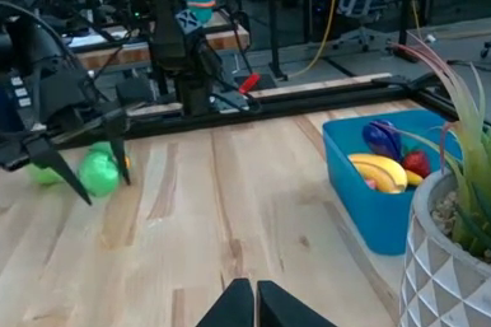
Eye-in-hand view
For a two-finger grasp, how wide is the purple toy eggplant? -> Somewhere near 4 cm.
what is distance of the yellow banana at pixel (377,168) to the camera -> 44 cm, roughly.
